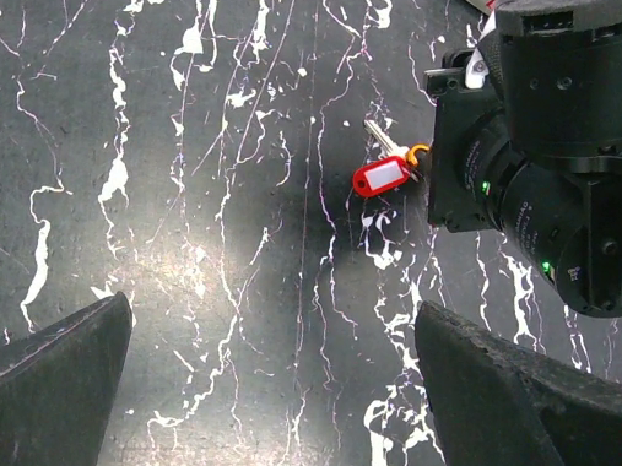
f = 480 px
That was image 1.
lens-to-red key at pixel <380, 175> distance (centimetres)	36.1
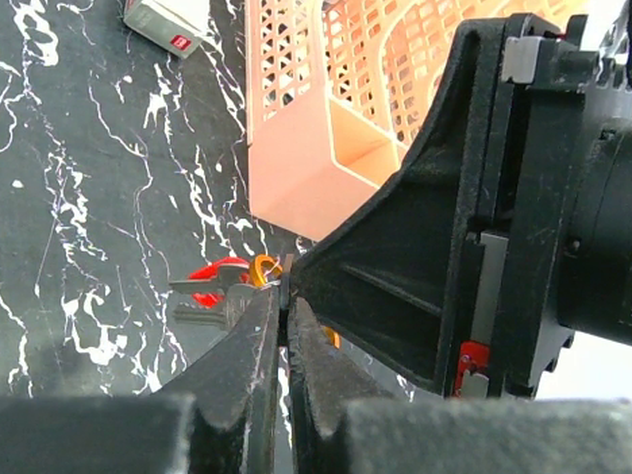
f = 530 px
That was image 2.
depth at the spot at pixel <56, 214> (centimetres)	29.1
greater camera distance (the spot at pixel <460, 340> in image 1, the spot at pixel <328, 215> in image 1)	spot at pixel <328, 215> in image 1
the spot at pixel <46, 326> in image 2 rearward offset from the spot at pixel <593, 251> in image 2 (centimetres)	14.4
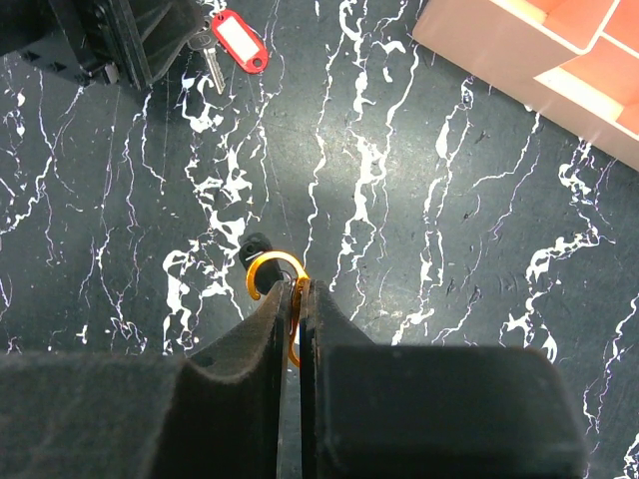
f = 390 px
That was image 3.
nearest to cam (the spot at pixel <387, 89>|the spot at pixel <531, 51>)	spot at pixel <531, 51>
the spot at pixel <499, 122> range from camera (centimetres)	29.5
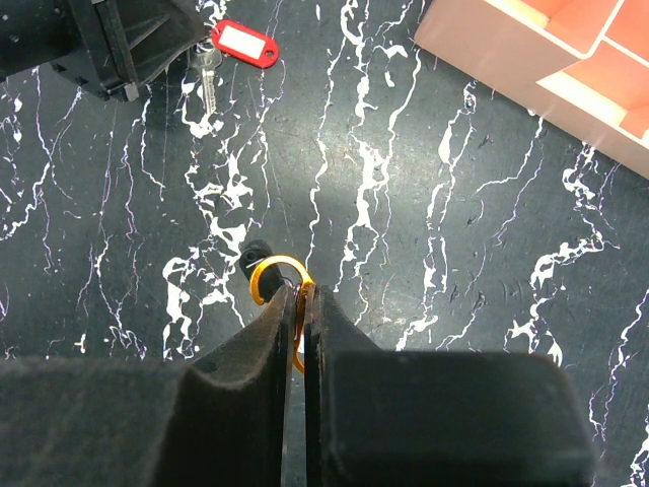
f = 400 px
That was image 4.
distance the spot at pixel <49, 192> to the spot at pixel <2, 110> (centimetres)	6.5
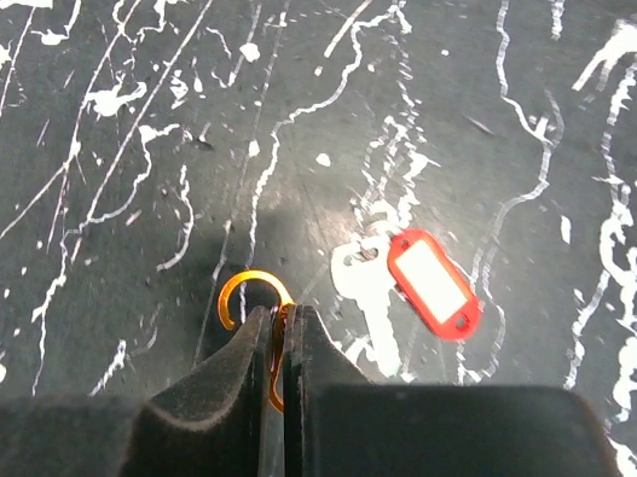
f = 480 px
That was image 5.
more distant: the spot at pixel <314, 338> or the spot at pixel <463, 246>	spot at pixel <463, 246>
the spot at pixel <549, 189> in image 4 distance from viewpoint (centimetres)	30.4
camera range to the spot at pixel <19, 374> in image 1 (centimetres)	8.2
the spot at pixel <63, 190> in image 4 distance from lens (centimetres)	29.7
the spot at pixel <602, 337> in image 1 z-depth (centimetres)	43.1
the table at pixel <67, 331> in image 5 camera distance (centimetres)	17.4
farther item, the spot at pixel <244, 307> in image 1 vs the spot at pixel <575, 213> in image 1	spot at pixel <244, 307> in image 1
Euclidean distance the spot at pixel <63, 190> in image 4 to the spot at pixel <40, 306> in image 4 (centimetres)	9.5
